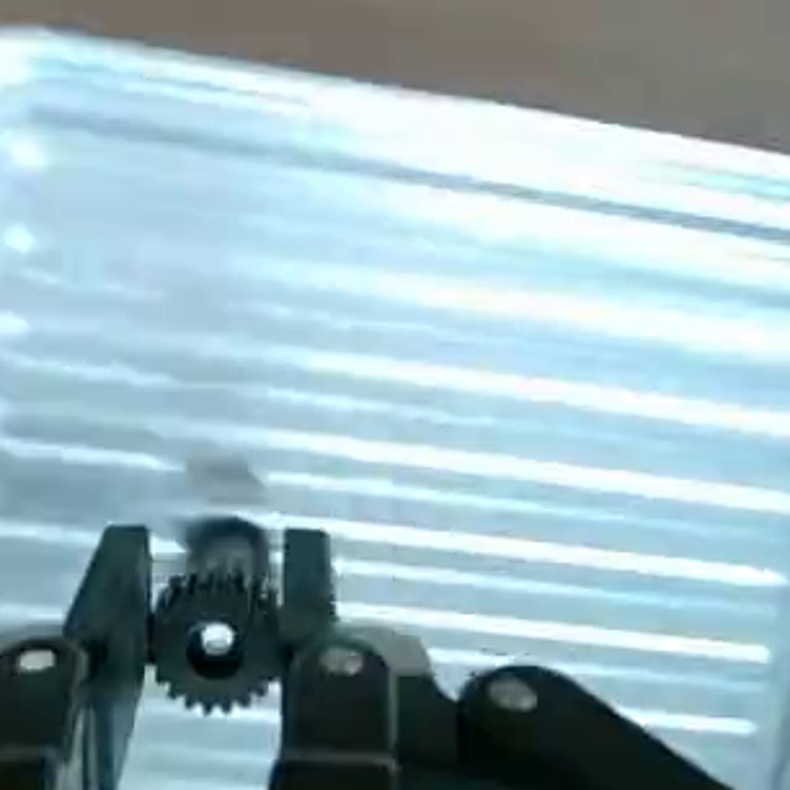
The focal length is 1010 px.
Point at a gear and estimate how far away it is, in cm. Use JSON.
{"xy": [212, 618], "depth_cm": 15.0}
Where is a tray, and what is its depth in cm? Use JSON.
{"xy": [610, 396], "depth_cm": 24.5}
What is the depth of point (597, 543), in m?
0.25
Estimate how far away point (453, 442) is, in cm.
24.2
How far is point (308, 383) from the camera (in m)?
0.24
